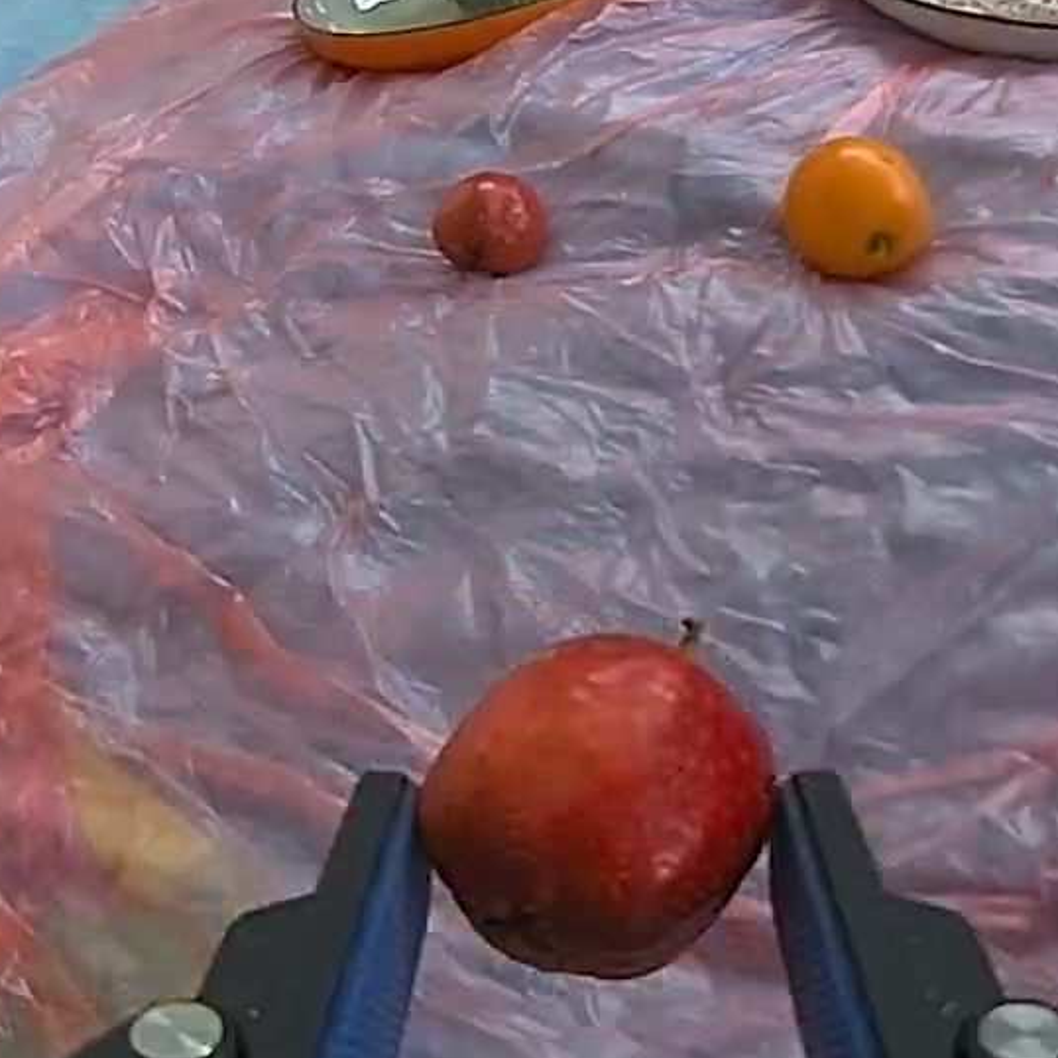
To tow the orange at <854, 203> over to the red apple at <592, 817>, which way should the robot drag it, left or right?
left

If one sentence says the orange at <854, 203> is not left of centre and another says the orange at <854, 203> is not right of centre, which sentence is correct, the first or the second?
the first

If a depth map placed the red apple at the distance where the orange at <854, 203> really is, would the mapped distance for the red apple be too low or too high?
too high

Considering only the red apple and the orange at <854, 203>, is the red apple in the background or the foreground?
the foreground

